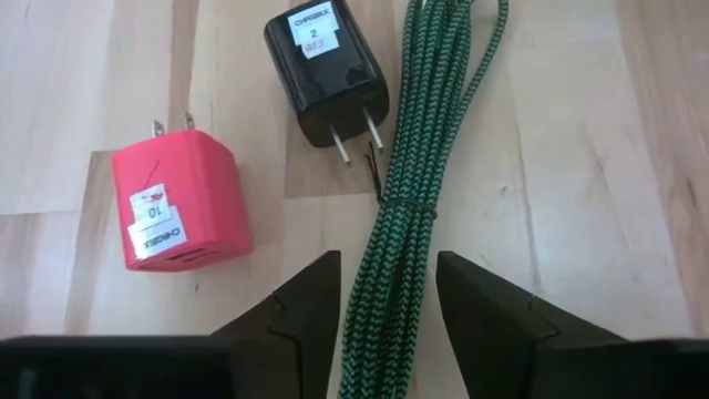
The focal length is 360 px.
[request] If the pink charger at column 177, row 200 is dragged toward the black charger at column 327, row 69, which side of the pink charger at column 177, row 200 leads, right or left?
[reply] right
[request] Suppose the picture is rotated 360 degrees. Which side of the gripper would the pink charger at column 177, row 200 then be on, left or right?
[reply] left
